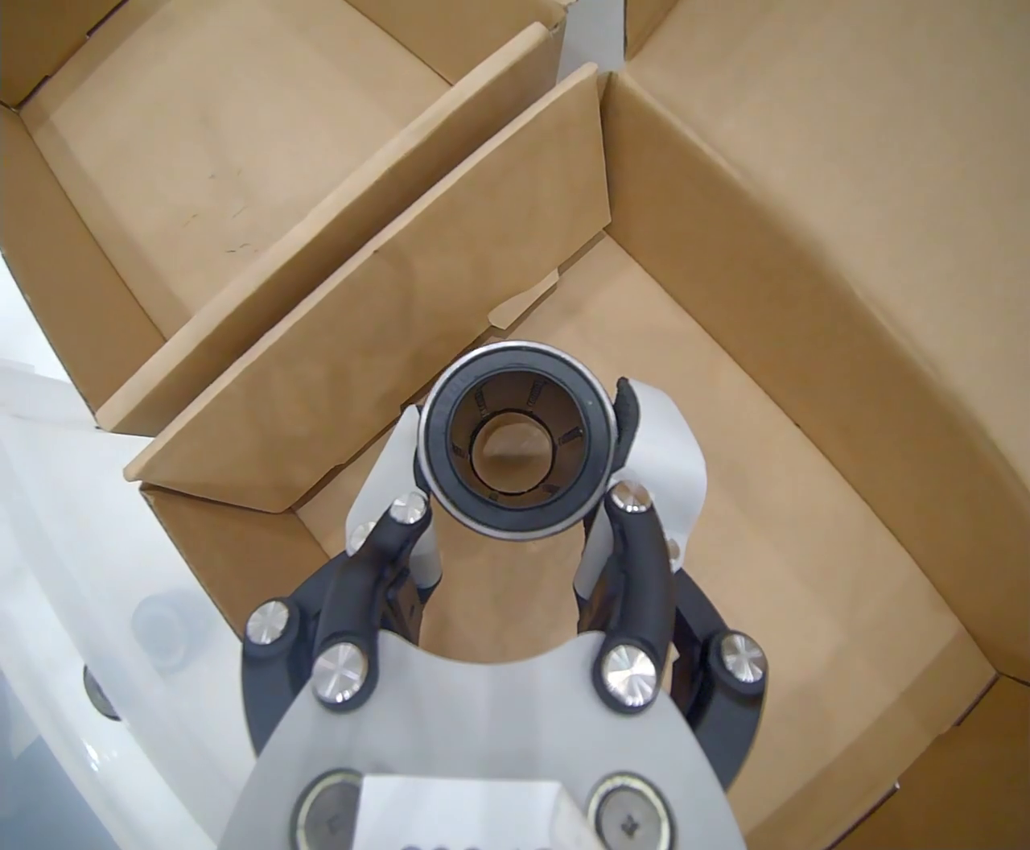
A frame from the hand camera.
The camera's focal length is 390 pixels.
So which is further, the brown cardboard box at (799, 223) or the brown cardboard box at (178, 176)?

the brown cardboard box at (178, 176)

